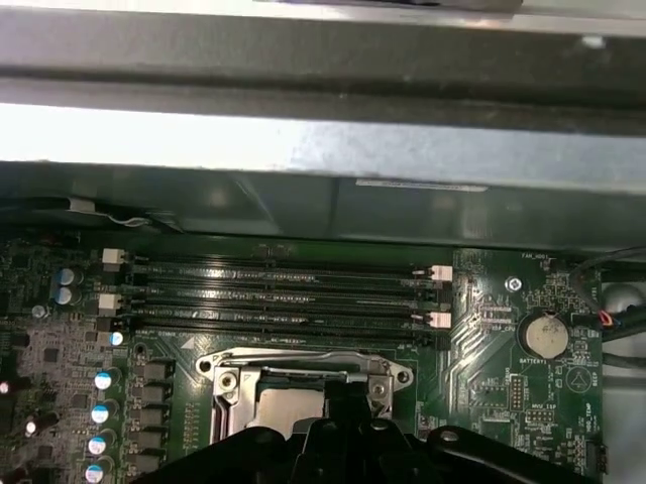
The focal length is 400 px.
how much further back is the cpu near (288, 408) compared to the spot at (355, 419)
Tell me briefly.
Answer: Looks like 0.056 m.
What depth would a depth sensor at the camera report for the spot at (68, 251)? Tell me briefly.
Answer: About 0.195 m from the camera.
Could you estimate how far the spot at (558, 414) is from the camera? Tell me briefly.
Answer: 0.188 m, roughly.
Depth estimate for the cover near (230, 413), please. Answer in a sentence.
Answer: I'd say 0.183 m.
Depth reading at the spot at (403, 308)? Answer in a sentence.
Answer: It's roughly 0.190 m from the lens.
Quick sanity check: the spot at (80, 387) more than 0.4 m out from the camera?
Answer: No
